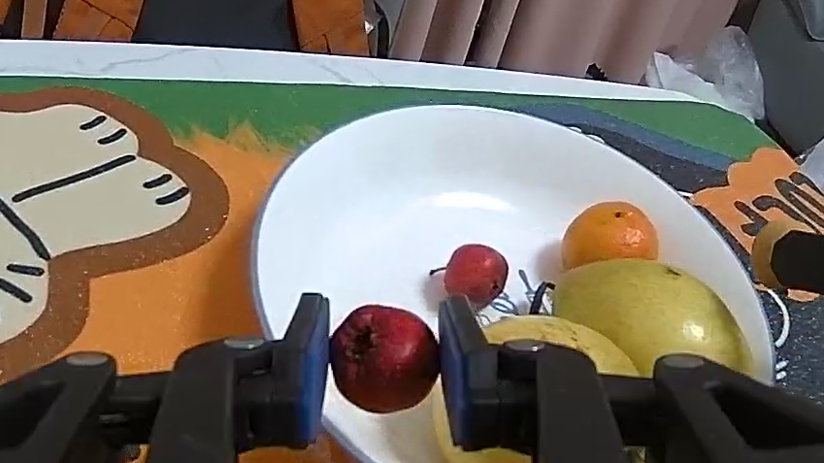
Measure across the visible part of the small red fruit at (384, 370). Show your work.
True size ≈ 1.9 cm
Edges: (384, 306), (384, 413)
Size in pixels = 413 − 306 = 107 px
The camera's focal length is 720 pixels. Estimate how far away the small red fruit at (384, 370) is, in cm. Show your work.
Distance = focal length × true size / size in pixels = 720 × 1.9 / 107 = 12.8 cm
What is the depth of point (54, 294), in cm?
25.2
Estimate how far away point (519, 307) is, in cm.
29.4
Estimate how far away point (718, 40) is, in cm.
195.1
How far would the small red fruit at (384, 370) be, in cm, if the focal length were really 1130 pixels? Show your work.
Distance = focal length × true size / size in pixels = 1130 × 1.9 / 107 = 20.1 cm
